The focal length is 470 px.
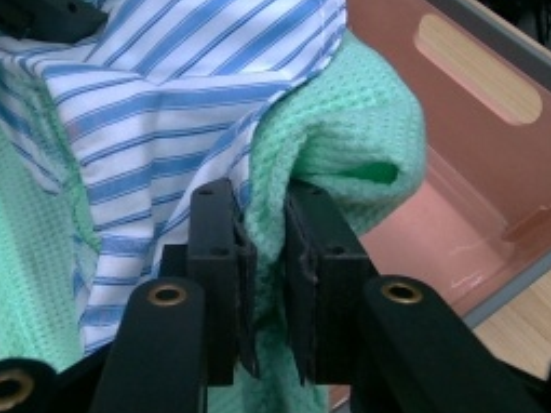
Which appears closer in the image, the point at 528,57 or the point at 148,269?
the point at 148,269

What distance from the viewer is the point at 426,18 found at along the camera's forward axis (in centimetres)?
27.5

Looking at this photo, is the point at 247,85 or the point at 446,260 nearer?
the point at 247,85

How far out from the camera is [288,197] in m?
0.096

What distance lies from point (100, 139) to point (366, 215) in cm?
6.5

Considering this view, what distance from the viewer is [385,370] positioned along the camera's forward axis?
0.063m

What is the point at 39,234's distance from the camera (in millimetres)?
128

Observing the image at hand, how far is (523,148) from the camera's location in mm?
262

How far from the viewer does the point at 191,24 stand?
0.114 metres

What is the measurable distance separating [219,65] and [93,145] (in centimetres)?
3.9

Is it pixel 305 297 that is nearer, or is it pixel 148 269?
pixel 305 297

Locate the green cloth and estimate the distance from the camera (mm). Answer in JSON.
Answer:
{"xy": [333, 130], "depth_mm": 101}

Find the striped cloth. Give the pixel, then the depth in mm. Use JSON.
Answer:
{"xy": [182, 89], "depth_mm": 110}

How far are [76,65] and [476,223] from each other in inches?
9.51

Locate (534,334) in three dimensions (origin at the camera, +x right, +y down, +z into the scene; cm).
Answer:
(13.1, 6.5, 26.0)

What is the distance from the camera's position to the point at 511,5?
1390 mm

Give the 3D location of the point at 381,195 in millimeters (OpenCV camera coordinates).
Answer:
(23, -3, 110)

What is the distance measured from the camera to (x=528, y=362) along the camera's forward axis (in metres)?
0.252
